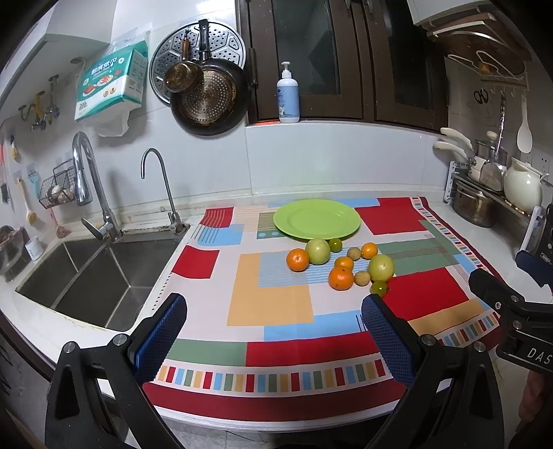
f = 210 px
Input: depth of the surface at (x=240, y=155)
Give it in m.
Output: 0.570
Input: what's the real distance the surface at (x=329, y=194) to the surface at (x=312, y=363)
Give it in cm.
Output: 49.8
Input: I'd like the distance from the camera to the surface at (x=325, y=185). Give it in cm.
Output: 62.0
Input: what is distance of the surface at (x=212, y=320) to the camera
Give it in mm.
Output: 293
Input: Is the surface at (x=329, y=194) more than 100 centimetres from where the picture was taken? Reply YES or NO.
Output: NO
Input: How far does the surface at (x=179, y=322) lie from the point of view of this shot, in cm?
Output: 9.5
